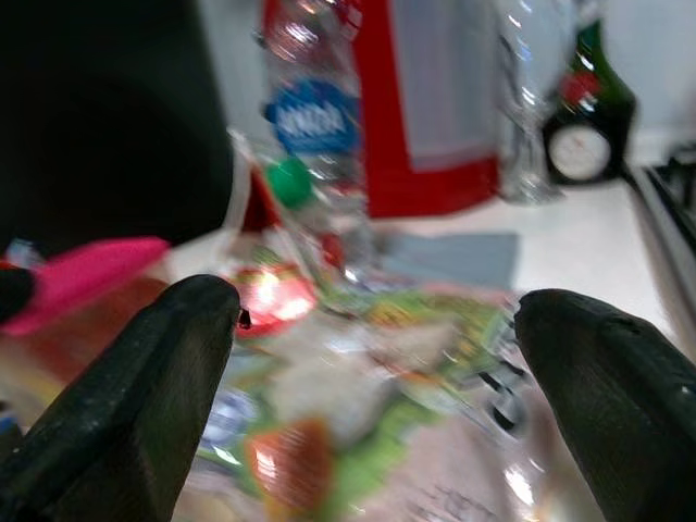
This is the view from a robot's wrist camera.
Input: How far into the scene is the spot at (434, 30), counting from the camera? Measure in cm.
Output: 42.1 cm.
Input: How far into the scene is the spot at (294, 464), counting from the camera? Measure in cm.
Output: 14.0 cm.
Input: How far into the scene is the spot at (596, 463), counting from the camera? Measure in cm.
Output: 7.4 cm.
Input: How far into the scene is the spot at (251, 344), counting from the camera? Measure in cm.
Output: 23.1 cm.
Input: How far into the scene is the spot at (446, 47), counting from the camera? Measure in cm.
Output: 42.8 cm.
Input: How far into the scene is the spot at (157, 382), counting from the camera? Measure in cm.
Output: 6.2 cm.
